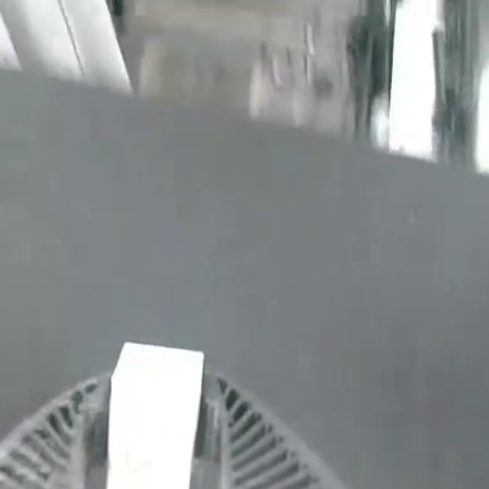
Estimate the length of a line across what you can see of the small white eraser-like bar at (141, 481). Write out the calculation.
True size ≈ 1.6 cm
Opposite edges: (108, 479), (188, 486)
Size in the image = √((188 - 108)² + (486 - 479)²) = 80 px
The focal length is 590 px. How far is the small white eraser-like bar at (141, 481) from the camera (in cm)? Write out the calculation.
Depth = focal length · true size / size in the image = 590 · 1.6 / 80 = 11.8 cm
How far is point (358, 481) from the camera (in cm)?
29.4
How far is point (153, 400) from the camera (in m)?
0.117
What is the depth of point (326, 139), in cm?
33.9
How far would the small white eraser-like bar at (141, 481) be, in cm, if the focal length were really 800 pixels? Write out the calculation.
Depth = focal length · true size / size in the image = 800 · 1.6 / 80 = 16.0 cm
